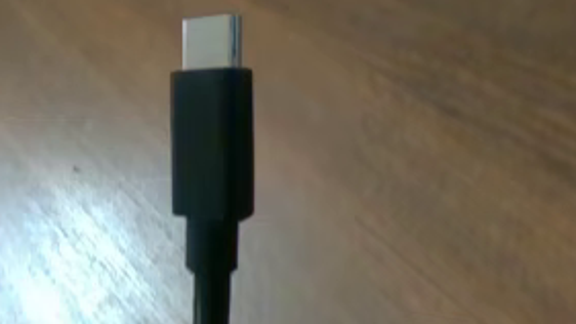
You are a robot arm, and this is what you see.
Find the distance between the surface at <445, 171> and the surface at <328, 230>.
about 6.0 cm

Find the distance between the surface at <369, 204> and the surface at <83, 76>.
about 22.6 cm

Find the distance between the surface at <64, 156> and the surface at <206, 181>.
about 35.9 cm

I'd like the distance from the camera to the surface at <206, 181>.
about 9.1 cm

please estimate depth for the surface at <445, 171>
about 29.8 cm

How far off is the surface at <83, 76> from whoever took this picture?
about 43.3 cm

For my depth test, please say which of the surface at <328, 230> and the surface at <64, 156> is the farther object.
the surface at <64, 156>

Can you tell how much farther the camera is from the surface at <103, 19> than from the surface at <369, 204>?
about 12.5 cm

